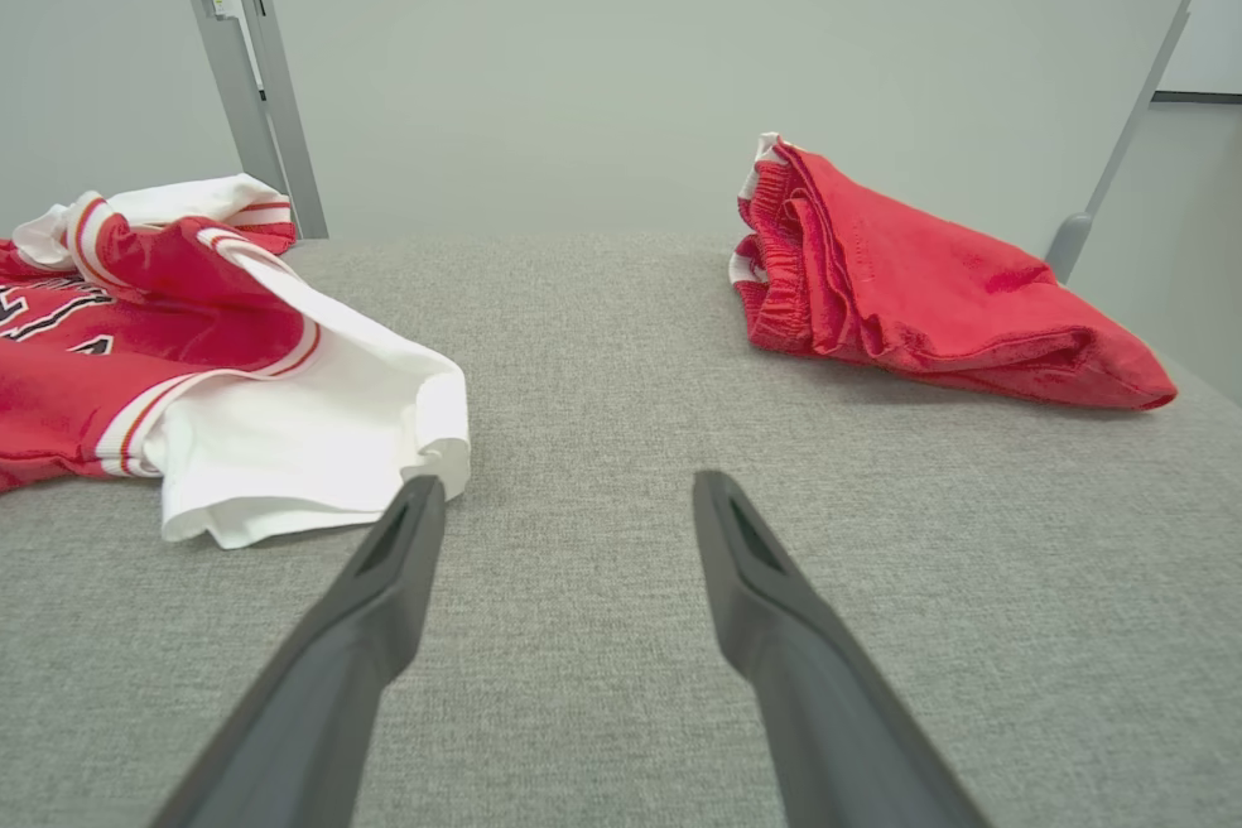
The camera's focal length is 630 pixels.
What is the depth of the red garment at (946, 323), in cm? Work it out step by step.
Real size ~ 16.6 cm
Edges: (751, 233), (1128, 408)
Apparent size = sqrt((1128 - 751)**2 + (408 - 233)**2) = 416 px
Distance from the camera = focal length * real size / apparent size = 630 * 16.6 / 416 = 25.1 cm
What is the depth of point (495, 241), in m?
0.39
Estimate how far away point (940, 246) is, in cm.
28.6
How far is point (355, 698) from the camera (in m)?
0.07
